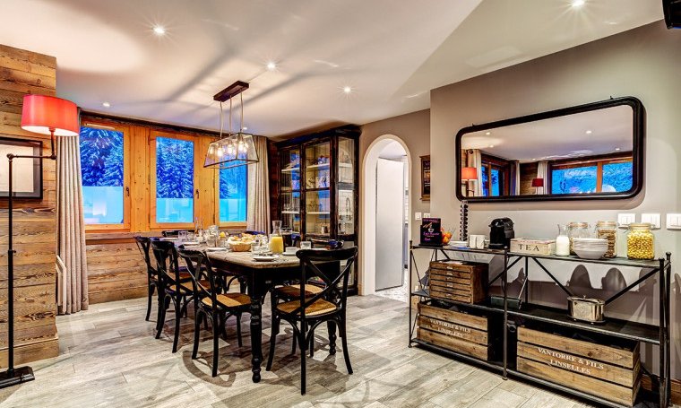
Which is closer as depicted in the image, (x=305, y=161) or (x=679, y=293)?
(x=679, y=293)

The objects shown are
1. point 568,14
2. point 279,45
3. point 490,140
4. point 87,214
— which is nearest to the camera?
point 568,14

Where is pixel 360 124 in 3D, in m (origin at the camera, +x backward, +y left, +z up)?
(-5.38, -0.30, 1.20)

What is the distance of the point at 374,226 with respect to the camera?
5465 mm

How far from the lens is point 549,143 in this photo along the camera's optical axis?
2.99 m

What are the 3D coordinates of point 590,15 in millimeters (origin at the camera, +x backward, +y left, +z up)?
(-2371, -1660, 1247)

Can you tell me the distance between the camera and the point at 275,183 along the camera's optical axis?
256 inches

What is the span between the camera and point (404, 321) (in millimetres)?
4043

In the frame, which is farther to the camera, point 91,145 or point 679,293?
point 91,145

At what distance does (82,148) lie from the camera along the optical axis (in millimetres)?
4820

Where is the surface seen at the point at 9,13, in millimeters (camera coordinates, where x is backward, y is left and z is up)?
(-2367, 2191, 1257)

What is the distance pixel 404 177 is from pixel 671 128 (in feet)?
14.0

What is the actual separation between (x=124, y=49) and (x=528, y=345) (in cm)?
390

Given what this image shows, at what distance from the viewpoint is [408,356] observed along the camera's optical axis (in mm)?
3076

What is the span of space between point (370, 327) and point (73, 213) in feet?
12.7

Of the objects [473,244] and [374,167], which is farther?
[374,167]

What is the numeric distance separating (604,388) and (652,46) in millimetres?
2339

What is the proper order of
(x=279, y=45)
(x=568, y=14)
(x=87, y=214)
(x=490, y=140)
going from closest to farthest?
(x=568, y=14) → (x=279, y=45) → (x=490, y=140) → (x=87, y=214)

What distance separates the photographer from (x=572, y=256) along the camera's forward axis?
8.43 feet

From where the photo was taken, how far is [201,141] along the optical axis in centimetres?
577

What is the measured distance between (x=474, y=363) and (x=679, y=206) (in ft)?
5.94

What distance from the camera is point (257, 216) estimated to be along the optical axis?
20.4 ft

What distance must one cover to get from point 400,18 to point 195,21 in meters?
1.41
